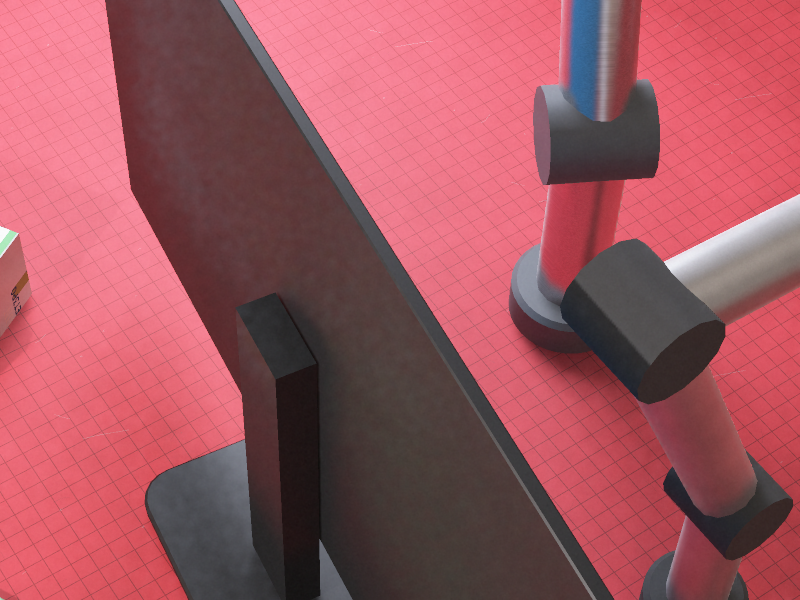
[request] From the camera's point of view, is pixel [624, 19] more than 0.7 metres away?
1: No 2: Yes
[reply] 2
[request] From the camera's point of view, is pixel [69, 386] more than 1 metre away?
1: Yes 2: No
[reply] 1
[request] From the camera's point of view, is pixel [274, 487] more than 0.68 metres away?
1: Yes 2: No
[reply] 1
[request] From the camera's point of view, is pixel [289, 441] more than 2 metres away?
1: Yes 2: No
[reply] 2
